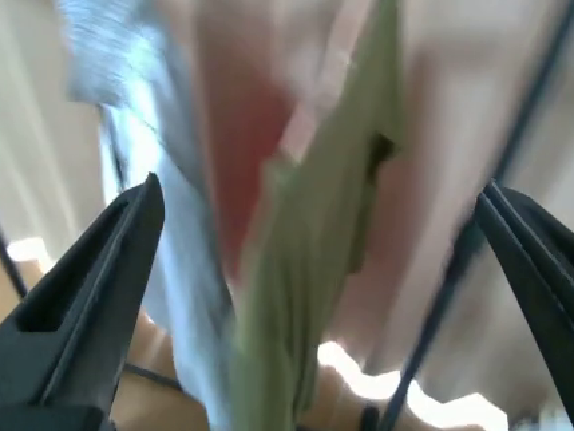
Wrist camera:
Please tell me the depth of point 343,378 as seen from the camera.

~1063 millimeters

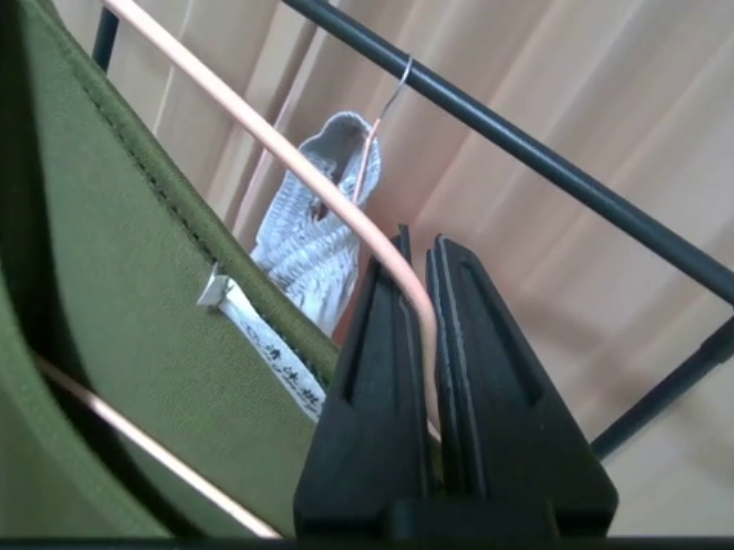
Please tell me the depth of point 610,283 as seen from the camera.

~632 millimeters

